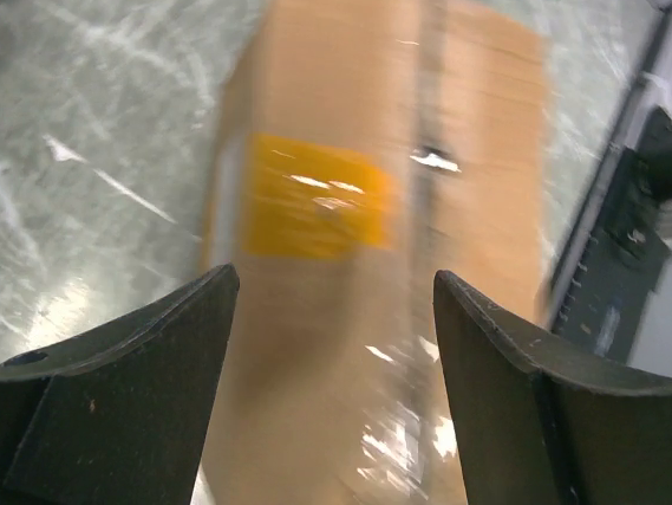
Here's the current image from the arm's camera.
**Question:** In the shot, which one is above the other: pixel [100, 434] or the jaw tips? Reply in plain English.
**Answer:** The jaw tips appear above pixel [100, 434] in the shot.

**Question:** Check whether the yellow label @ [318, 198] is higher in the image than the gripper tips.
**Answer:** Yes.

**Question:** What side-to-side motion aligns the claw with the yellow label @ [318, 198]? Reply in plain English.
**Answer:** 0.8 cm to the left, more or less.

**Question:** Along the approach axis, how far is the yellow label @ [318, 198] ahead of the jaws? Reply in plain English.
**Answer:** About 4.7 cm, forward only.

